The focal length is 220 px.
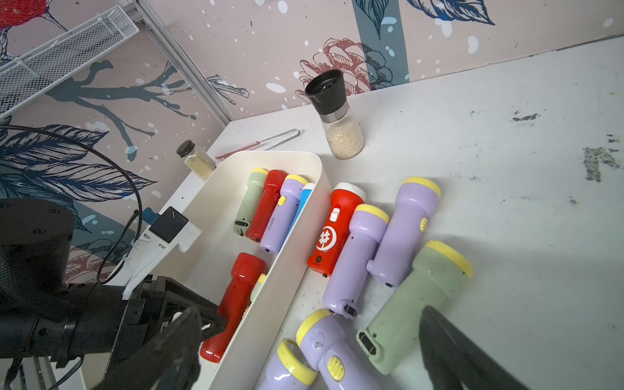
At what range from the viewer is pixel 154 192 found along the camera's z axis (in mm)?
661

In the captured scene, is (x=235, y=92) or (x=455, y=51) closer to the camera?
(x=455, y=51)

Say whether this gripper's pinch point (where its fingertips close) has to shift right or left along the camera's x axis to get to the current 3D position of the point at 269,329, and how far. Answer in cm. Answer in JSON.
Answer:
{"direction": "left", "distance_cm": 4.7}

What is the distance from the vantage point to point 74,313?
0.194m

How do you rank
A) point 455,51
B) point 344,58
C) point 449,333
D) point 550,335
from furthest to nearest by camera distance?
point 344,58 > point 455,51 > point 550,335 > point 449,333

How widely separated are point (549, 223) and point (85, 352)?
0.455 metres

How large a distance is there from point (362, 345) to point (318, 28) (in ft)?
1.832

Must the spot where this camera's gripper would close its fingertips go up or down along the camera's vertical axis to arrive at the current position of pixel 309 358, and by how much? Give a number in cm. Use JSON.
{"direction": "down", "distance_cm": 9.6}

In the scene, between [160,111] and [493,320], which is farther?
[160,111]

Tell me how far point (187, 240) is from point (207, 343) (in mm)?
121

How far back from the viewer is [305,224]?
0.896 feet

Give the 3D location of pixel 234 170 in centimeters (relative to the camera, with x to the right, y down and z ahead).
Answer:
(-15.5, -4.3, 45.2)

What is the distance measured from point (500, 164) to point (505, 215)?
0.234 ft

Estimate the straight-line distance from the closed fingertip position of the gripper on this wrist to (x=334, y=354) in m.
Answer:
0.137

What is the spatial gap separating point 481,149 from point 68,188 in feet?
2.748

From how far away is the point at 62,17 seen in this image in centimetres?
49.6

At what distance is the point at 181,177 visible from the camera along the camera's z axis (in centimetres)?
72.5

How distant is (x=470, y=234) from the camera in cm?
24.3

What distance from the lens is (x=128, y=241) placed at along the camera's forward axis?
613 millimetres

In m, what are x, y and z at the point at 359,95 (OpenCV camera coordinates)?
(0.116, -0.213, 0.515)

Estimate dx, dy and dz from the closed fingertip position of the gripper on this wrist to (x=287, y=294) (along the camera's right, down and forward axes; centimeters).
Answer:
(-2.8, 6.5, 17.1)

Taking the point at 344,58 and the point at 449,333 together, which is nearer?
the point at 449,333

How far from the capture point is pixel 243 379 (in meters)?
0.223

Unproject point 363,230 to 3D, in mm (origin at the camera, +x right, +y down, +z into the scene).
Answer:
(64, 42, 260)

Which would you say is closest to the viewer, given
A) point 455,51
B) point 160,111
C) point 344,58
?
point 455,51

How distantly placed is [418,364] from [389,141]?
0.972ft

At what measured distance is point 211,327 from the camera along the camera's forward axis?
254 millimetres
